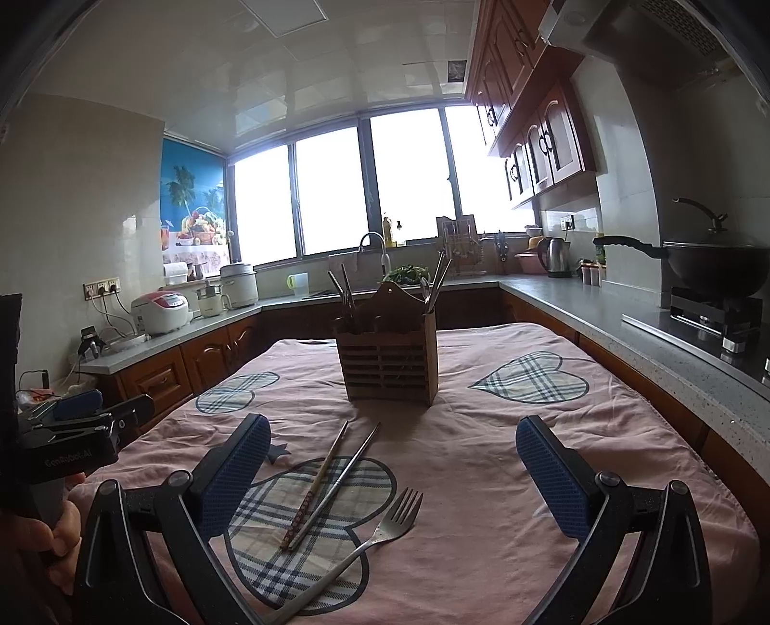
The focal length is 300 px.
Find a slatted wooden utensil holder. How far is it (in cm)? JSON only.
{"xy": [389, 355], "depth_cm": 43.8}
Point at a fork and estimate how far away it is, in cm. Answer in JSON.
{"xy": [399, 517], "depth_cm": 22.9}
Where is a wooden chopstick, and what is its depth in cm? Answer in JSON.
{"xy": [314, 489], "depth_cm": 27.2}
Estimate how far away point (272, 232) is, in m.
2.405
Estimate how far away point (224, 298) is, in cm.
168.0
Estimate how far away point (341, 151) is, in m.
2.161
